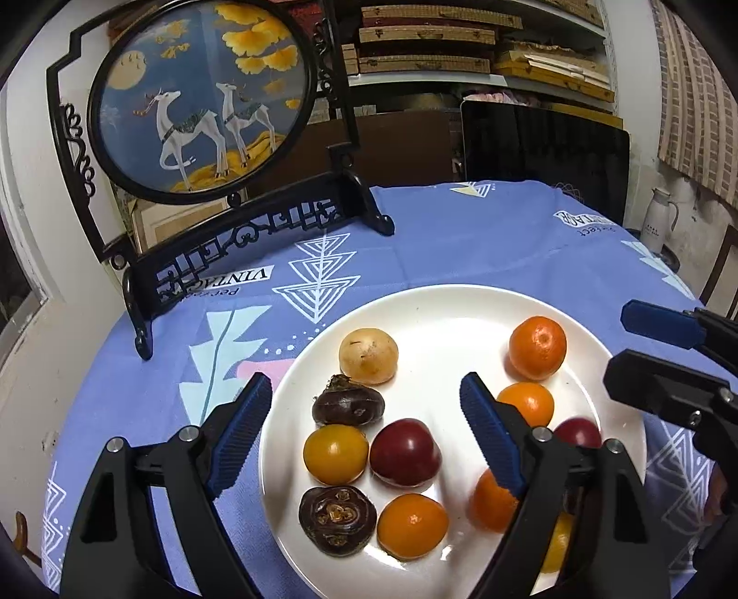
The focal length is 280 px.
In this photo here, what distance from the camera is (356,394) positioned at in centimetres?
15.7

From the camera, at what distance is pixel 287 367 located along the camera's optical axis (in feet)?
0.766

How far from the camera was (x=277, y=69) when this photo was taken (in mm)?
257

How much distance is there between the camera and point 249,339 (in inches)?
10.50

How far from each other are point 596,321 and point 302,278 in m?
0.340

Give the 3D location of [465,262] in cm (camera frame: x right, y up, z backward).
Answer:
(12.0, 4.9, -32.4)

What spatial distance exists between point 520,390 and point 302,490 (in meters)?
0.143

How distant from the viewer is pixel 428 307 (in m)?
0.235

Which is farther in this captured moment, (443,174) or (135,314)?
(443,174)

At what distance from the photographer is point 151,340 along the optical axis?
0.281 m

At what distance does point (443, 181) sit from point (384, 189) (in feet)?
2.010

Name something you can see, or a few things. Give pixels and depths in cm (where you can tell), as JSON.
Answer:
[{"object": "white plate", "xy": [429, 304], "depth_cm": 23.5}, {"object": "dark brown water chestnut", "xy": [347, 407]}, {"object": "dark red plum", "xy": [405, 453], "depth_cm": 12.8}]

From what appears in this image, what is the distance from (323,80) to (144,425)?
46.9 cm

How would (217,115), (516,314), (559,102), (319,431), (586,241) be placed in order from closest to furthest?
(319,431)
(516,314)
(217,115)
(586,241)
(559,102)

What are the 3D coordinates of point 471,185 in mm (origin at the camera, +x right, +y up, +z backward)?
(223, 246, -528)

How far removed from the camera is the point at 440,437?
165 millimetres

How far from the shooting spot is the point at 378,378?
0.191 meters

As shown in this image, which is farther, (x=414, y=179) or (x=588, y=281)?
(x=414, y=179)
